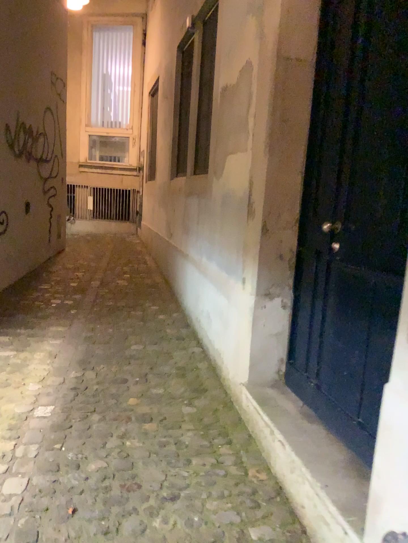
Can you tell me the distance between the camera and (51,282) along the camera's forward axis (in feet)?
13.8

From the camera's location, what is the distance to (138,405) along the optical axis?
2312mm

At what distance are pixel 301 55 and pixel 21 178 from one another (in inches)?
120

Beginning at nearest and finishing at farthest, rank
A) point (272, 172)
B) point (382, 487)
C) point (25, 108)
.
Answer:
point (382, 487), point (272, 172), point (25, 108)

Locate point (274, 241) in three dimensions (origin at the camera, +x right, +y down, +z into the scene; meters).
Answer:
(0.35, -0.12, 2.19)

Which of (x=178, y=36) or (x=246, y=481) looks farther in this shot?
(x=178, y=36)

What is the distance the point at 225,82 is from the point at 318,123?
891 mm

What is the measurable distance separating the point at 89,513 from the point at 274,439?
2.52 feet

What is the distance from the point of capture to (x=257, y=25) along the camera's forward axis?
223cm

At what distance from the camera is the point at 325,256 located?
6.64 ft

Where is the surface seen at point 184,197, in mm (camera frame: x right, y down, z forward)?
(-158, -592, 3895)

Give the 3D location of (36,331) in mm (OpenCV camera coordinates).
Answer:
(-1161, 455, 3127)

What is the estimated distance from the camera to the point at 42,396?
91.3 inches

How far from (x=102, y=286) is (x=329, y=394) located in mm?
2740

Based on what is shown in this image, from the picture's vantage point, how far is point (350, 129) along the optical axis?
5.96ft

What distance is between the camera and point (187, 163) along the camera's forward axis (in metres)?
4.36

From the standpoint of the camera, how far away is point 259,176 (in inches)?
85.5

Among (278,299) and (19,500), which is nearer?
(19,500)

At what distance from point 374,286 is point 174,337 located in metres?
1.82

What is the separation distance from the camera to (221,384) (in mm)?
2604

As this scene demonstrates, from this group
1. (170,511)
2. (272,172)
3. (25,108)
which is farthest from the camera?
(25,108)

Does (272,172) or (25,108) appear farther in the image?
(25,108)

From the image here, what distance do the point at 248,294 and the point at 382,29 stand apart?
1267mm
